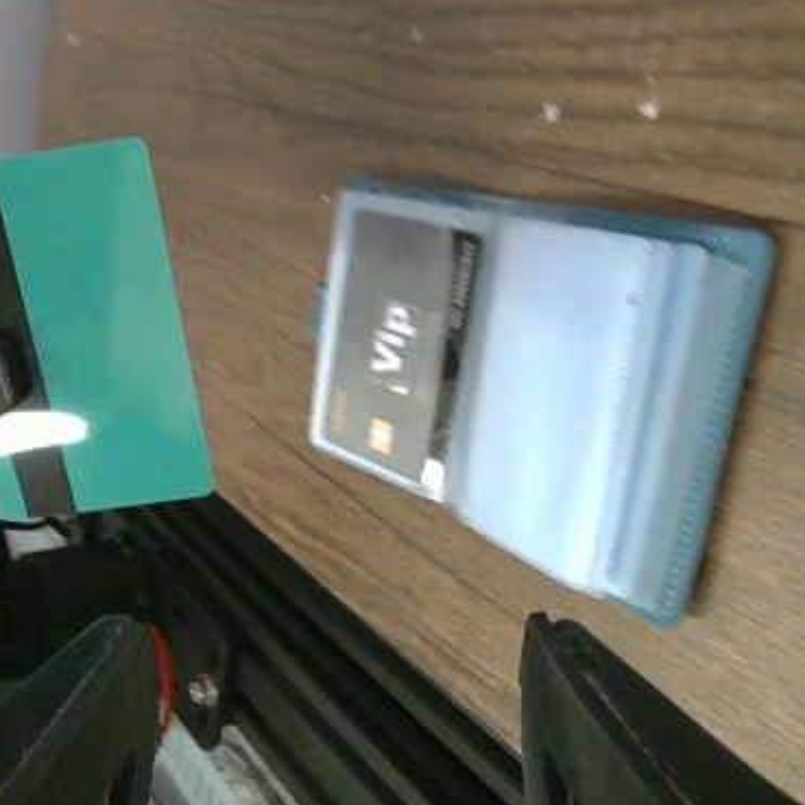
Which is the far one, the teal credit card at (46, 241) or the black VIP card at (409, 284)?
The black VIP card.
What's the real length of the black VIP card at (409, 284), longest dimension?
8.5 cm.
